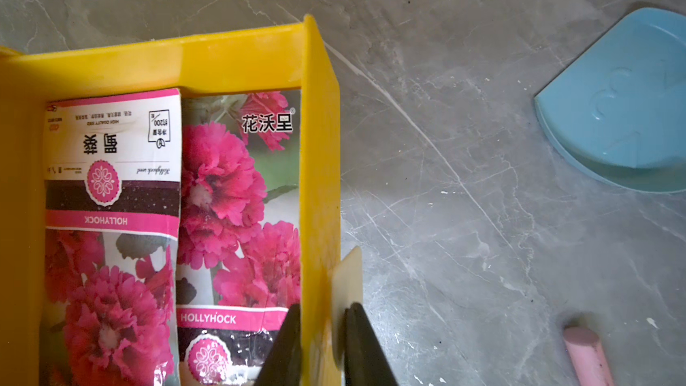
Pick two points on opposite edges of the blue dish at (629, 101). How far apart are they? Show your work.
Physical span ≈ 14.2 cm
Opposite edges: (617, 22), (617, 185)
Span in pixels = 185 − 22 = 163 px
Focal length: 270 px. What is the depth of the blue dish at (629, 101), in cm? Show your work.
Depth = focal length × physical span / span in pixels = 270 × 14.2 / 163 = 23.5 cm
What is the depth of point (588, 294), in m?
0.258
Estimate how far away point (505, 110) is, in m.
0.272
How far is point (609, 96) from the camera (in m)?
0.255
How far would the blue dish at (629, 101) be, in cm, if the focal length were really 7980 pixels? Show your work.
Depth = focal length × physical span / span in pixels = 7980 × 14.2 / 163 = 695.2 cm
